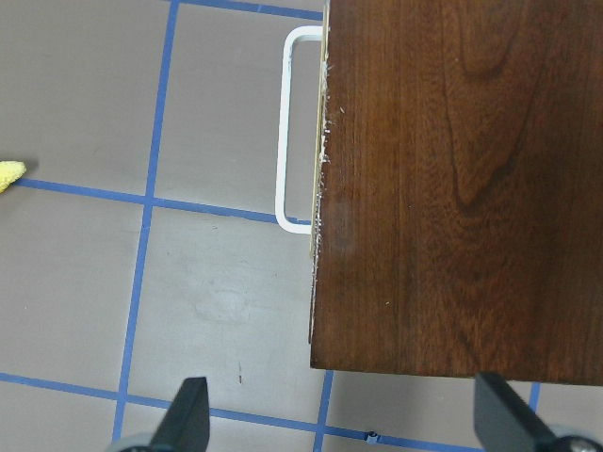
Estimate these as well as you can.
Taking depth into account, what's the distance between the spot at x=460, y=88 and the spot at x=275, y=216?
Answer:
Roughly 27.3cm.
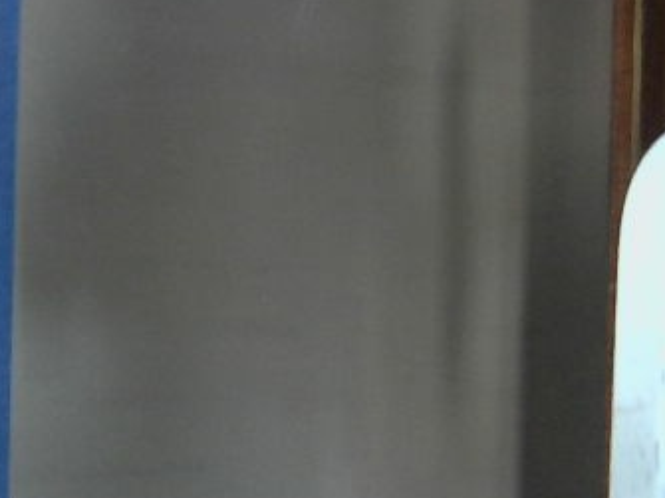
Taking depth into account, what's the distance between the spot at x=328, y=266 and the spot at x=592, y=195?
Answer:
Roughly 9.6cm.
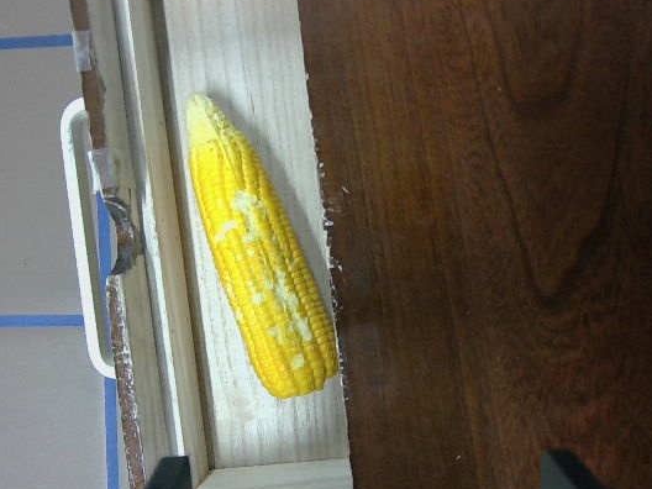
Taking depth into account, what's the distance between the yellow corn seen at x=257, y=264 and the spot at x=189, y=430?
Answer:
Roughly 11.1cm.
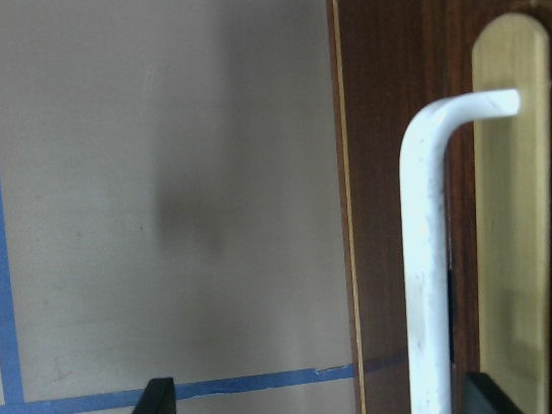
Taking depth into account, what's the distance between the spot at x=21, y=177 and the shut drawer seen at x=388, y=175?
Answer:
Roughly 19.5cm.
